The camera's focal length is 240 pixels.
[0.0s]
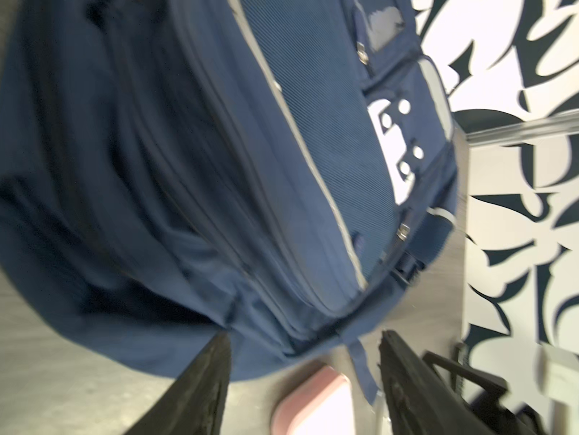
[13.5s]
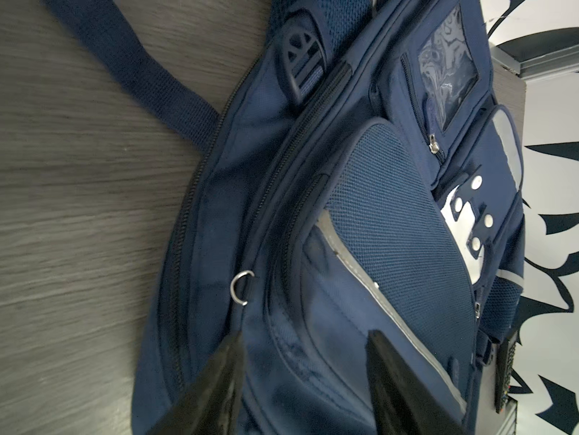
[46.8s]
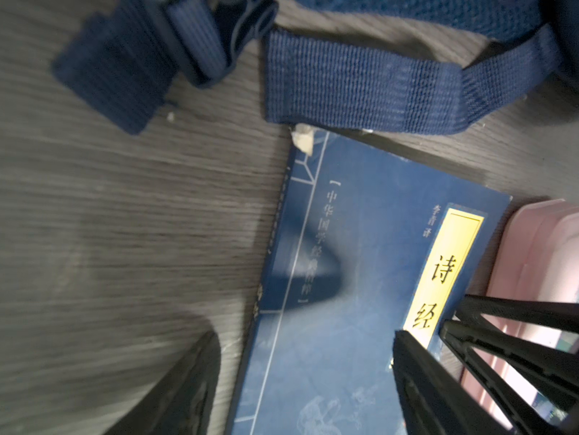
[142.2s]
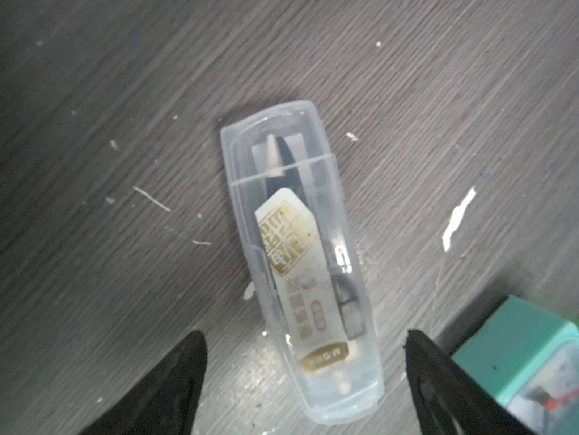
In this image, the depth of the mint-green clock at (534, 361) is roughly eleven centimetres.
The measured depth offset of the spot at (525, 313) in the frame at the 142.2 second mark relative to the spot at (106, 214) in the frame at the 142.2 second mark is two centimetres.
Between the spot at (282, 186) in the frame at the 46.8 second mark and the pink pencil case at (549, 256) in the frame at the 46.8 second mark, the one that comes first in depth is the spot at (282, 186) in the frame at the 46.8 second mark.
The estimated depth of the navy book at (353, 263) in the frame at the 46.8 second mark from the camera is ten centimetres.
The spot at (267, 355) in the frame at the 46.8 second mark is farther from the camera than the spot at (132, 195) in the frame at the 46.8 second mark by three centimetres.
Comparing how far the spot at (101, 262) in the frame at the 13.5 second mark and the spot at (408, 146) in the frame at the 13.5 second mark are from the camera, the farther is the spot at (408, 146) in the frame at the 13.5 second mark.
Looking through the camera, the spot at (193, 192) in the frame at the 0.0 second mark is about thirteen centimetres away.
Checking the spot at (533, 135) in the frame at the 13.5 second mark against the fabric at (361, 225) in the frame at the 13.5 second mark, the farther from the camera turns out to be the spot at (533, 135) in the frame at the 13.5 second mark.
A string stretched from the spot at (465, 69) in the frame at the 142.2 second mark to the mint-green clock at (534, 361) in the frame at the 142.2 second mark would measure fourteen centimetres.
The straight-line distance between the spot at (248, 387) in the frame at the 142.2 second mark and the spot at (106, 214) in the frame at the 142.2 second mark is ten centimetres.
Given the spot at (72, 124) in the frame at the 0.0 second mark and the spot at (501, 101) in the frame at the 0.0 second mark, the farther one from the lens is the spot at (501, 101) in the frame at the 0.0 second mark.
